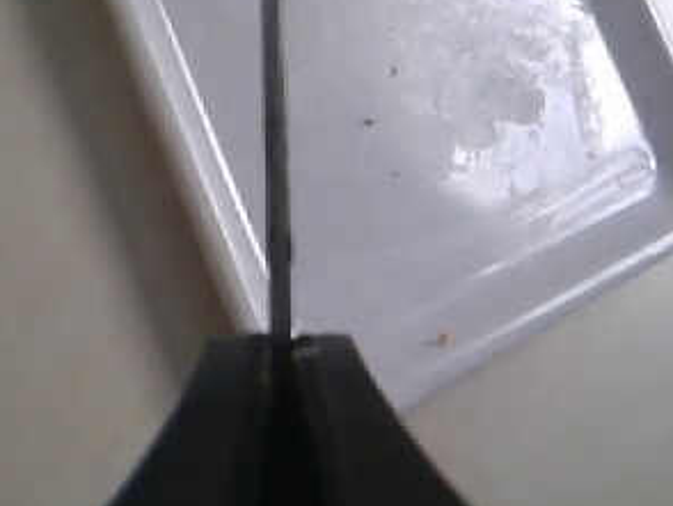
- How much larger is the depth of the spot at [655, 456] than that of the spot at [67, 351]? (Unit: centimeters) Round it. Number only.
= 10
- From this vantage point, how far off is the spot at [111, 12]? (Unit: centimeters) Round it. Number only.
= 26
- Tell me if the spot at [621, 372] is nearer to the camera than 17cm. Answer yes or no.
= No
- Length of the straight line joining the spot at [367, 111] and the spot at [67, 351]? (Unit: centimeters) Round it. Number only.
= 11
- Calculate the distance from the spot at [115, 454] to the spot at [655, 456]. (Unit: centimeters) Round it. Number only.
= 17
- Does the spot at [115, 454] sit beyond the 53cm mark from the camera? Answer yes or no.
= No
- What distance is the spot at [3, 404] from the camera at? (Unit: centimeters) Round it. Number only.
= 23
